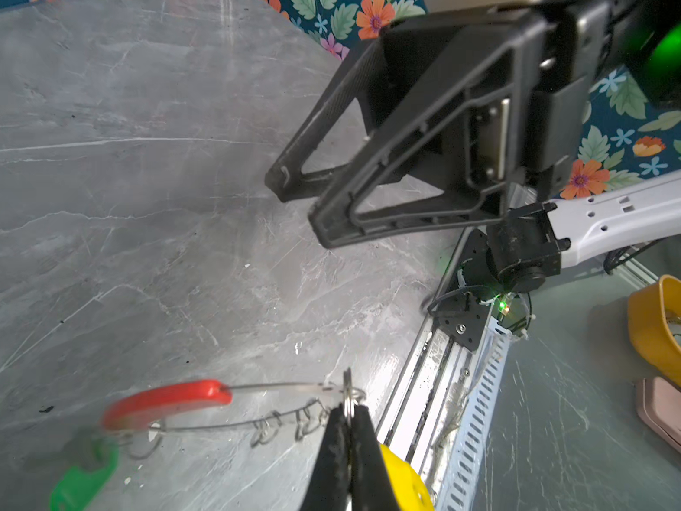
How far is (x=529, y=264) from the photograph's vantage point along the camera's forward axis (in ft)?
1.069

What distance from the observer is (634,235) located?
0.285m

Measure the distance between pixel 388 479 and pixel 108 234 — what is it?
1.261 ft

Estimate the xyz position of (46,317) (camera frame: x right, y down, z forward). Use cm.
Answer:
(-27.9, 5.5, 28.7)

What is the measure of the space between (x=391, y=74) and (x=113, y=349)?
1.091 ft

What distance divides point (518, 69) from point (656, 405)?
0.589 meters

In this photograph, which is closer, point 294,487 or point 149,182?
point 294,487

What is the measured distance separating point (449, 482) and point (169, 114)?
0.572 metres

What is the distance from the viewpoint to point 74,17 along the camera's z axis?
0.452 m

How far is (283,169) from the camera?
13.3 centimetres

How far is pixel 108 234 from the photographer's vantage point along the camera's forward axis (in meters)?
0.335

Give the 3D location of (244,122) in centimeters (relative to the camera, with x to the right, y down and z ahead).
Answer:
(-14.8, -19.3, 46.0)

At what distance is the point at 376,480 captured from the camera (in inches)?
2.55

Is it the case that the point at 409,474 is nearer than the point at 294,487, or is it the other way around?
the point at 409,474

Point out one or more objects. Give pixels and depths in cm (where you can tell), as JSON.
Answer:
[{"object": "yellow key", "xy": [402, 485], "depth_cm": 6.2}, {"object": "keyring", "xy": [277, 387]}, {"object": "green key", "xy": [81, 481], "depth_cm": 24.7}]

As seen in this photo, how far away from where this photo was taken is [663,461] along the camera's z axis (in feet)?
1.345

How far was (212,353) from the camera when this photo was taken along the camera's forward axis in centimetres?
31.4
